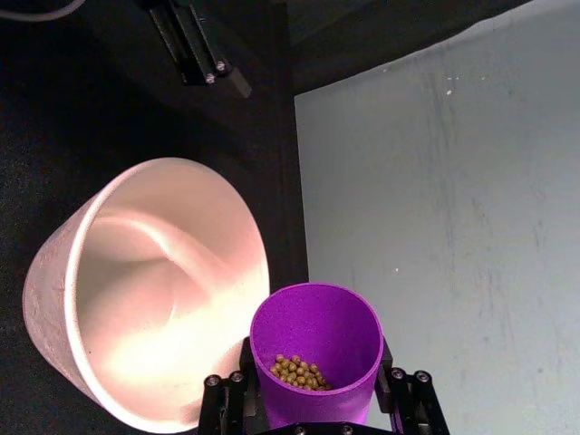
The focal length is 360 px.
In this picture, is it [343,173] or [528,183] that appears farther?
[343,173]

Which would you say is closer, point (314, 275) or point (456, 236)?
point (456, 236)

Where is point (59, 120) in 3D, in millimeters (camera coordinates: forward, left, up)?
(209, 136, 57)

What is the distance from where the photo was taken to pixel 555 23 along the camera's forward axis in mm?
598

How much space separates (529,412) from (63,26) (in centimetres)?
76.1

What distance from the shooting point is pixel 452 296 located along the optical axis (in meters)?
0.63

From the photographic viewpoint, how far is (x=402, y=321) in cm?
67.2

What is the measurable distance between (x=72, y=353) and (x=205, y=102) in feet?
0.84

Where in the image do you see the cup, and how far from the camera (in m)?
[316, 331], 0.163 m

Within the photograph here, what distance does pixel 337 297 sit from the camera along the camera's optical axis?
6.20 inches

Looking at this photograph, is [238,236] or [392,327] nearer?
[238,236]

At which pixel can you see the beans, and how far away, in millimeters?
[298, 370], 164 millimeters

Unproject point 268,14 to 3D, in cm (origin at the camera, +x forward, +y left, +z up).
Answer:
(46.4, 2.7, 26.6)

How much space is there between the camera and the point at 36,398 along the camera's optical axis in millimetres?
180

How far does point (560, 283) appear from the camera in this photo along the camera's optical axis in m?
0.56

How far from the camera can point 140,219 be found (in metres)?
0.23

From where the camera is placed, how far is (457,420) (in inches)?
24.15

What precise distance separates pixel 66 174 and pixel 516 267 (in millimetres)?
648

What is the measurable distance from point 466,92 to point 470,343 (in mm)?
452
